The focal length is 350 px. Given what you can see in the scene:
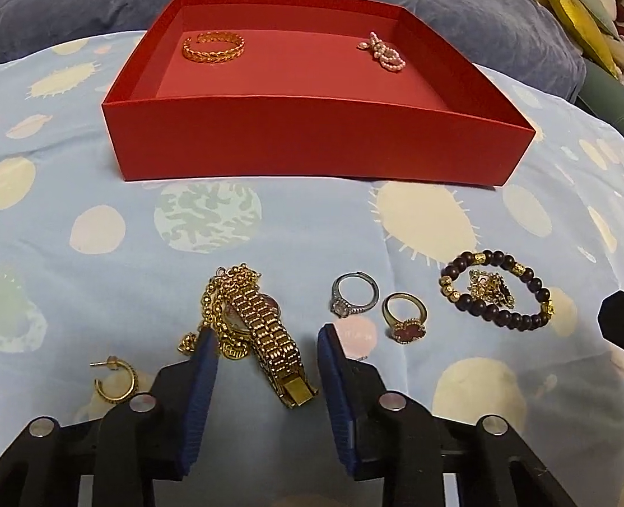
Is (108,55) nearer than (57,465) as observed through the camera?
No

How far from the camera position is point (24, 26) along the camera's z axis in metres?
0.46

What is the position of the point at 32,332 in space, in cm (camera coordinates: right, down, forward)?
(-11.6, 3.4, 10.9)

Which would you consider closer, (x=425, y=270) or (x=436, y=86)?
(x=425, y=270)

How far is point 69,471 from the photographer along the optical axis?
5.3 centimetres

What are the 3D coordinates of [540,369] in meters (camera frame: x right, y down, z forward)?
(0.121, 0.059, 0.144)

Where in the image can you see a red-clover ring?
(406,321)

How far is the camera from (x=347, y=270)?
0.516 feet

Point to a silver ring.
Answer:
[353,301]

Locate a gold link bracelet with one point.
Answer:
(274,352)

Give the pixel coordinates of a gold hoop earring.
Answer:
(117, 382)

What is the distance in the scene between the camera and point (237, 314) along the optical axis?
12.9 cm

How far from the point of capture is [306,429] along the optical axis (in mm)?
114

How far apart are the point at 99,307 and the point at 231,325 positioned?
5.7cm

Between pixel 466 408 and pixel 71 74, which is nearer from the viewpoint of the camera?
pixel 466 408

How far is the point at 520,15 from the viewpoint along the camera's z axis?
78.7 centimetres

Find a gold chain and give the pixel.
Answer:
(221, 301)

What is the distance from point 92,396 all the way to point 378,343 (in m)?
0.12

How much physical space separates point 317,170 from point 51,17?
81.7 centimetres

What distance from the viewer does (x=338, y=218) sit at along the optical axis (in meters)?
0.17

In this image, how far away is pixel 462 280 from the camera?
0.17 meters

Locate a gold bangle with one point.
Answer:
[213, 46]

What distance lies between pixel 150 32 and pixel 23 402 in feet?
0.77
